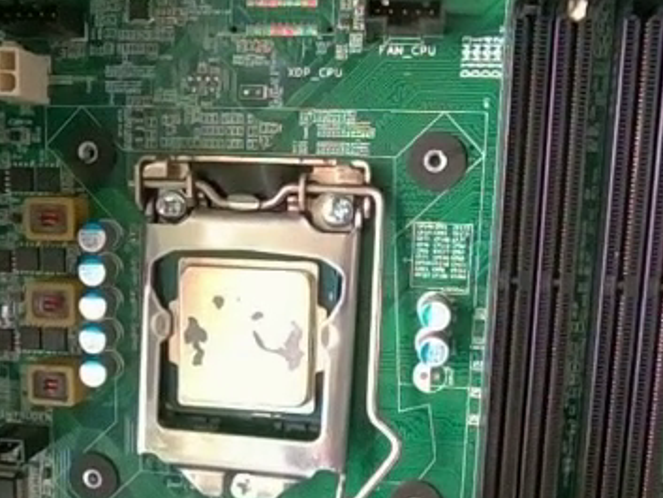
**Question:** Depth to the socket @ column 348, row 342, please.
**Answer:** roughly 5.9 inches

**Question:** What depth would a depth sensor at the camera report for the cpu @ column 245, row 335?
**Answer:** roughly 6.0 inches

**Question:** Looking at this photo, what's the depth of the green board @ column 186, row 38?
**Answer:** roughly 6.1 inches

**Question:** What's the depth to the surface at column 579, row 83?
**Answer:** roughly 5.6 inches

**Question:** Is the surface at column 432, row 487 less than 4 inches from the camera?
**Answer:** nope

**Question:** Straight-line distance, the socket @ column 348, row 342 to the green board @ column 186, row 38?
**Answer:** roughly 2.8 inches

**Question:** is the surface at column 639, row 288 further away than 3 inches from cam
**Answer:** yep

